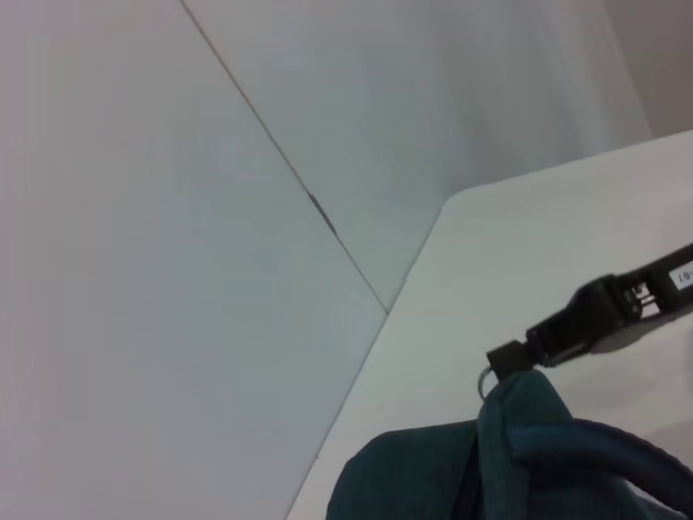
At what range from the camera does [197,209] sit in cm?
49.3

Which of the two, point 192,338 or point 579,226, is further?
point 579,226

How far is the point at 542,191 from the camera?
0.697 m

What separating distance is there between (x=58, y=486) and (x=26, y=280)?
0.387 ft

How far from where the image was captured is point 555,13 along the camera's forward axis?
1.186 meters

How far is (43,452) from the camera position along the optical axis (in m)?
0.379

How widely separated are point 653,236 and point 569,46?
764 millimetres

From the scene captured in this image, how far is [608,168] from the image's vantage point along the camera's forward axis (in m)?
0.671

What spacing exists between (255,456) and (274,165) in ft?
0.770

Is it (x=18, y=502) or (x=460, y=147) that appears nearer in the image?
(x=18, y=502)

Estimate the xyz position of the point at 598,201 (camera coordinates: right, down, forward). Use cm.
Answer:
(23.3, -5.4, 63.7)

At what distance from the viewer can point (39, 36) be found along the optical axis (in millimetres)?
418

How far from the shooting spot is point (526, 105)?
1023 millimetres

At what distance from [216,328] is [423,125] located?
393mm

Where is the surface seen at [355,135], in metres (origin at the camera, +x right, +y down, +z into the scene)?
(0.009, -0.123, 0.665)

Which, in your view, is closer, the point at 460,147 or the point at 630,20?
the point at 460,147

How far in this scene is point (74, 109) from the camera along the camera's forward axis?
42.9 centimetres
